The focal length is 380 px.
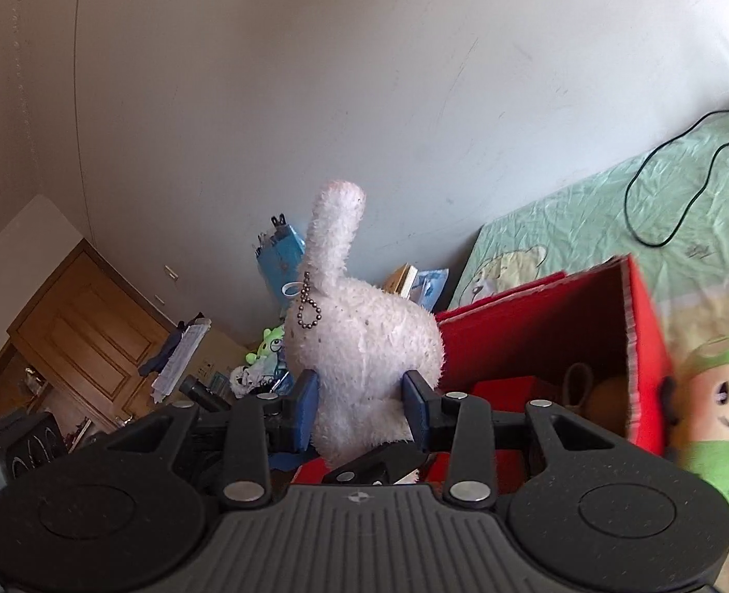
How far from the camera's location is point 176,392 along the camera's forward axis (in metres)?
1.132

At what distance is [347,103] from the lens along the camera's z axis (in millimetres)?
637

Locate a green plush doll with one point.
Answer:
(721, 405)

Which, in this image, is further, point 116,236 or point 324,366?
point 116,236

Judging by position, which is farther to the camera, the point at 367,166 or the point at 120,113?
the point at 120,113

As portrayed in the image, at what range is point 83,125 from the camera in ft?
3.505

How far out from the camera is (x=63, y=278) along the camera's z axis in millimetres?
2028

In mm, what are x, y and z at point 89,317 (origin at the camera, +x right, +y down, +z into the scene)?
(-1835, 156, 2111)

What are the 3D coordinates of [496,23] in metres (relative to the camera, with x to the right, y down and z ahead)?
(0.186, -0.379, 0.419)

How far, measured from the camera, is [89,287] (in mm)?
2141

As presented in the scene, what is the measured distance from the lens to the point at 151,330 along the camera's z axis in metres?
2.359

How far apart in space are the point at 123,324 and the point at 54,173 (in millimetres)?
1118

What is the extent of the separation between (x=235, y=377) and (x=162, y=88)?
2.814 feet

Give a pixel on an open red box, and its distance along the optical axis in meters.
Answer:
(565, 322), 0.270 meters

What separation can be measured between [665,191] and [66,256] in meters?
2.917

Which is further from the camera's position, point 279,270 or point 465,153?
point 279,270

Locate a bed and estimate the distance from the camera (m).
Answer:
(617, 207), 0.428 m

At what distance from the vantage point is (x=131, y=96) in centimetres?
84.5

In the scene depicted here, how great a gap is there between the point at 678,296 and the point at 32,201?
3.146 meters

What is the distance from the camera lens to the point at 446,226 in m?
0.753
